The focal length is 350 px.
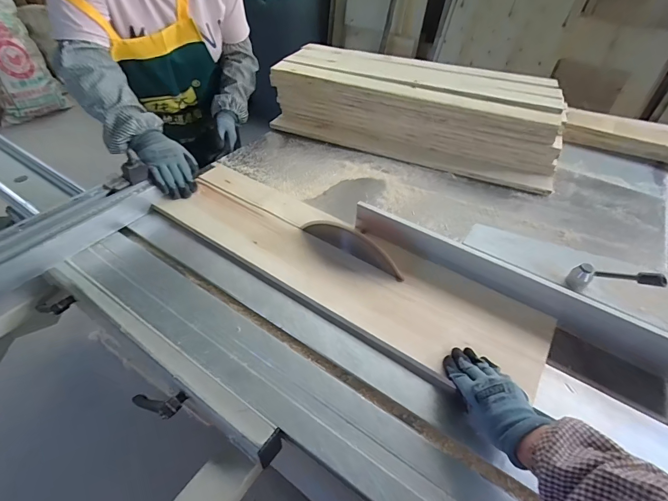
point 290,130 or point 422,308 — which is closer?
point 422,308

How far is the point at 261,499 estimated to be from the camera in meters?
1.029

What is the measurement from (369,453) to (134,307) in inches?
17.62

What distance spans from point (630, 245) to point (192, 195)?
985 millimetres

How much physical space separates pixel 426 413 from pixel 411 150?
2.399 feet

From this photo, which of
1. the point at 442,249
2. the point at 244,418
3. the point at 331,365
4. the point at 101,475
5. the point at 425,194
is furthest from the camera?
the point at 101,475

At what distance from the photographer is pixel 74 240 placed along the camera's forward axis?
675 mm

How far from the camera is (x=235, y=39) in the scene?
3.281ft

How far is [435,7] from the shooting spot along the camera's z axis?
1.930m

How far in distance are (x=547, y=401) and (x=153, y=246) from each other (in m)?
0.744

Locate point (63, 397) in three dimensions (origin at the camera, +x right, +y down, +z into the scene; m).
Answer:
(-0.906, 0.491, 1.180)

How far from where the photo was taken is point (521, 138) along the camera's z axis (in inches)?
33.79

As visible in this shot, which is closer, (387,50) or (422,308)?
(422,308)

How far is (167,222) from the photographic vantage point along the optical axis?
2.466 ft

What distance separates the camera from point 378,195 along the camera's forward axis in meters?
0.844

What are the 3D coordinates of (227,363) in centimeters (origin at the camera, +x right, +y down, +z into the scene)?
(-16.3, 17.3, 54.2)

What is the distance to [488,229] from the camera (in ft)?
2.280

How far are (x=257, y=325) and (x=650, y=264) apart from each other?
0.840 meters

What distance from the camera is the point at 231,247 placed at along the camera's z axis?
697mm

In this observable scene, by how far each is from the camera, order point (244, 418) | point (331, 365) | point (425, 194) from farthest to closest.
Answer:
1. point (425, 194)
2. point (331, 365)
3. point (244, 418)

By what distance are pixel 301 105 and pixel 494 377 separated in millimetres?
878

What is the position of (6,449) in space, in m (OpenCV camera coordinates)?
(-0.938, 0.571, 1.012)
